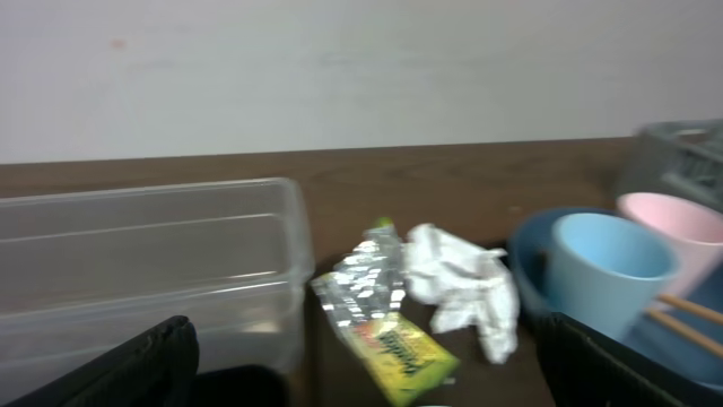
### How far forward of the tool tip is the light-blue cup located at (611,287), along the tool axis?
11.9 centimetres more.

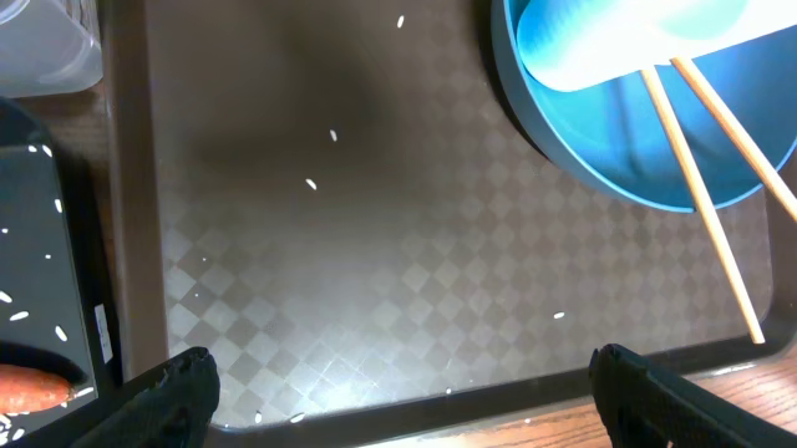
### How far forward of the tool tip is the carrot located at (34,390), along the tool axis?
4.2 centimetres more.

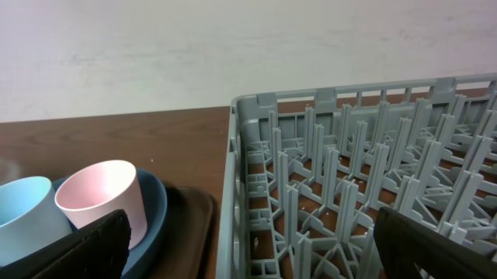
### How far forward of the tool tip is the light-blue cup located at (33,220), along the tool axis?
10.4 centimetres more.

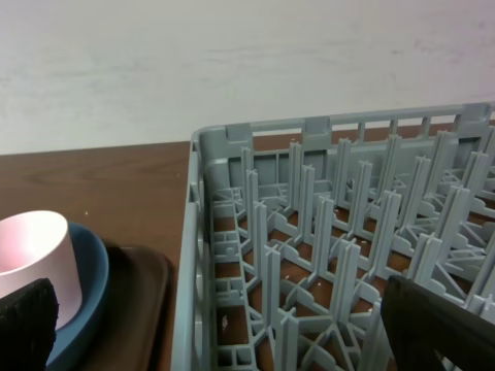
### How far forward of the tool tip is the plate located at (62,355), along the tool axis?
8.1 centimetres more.

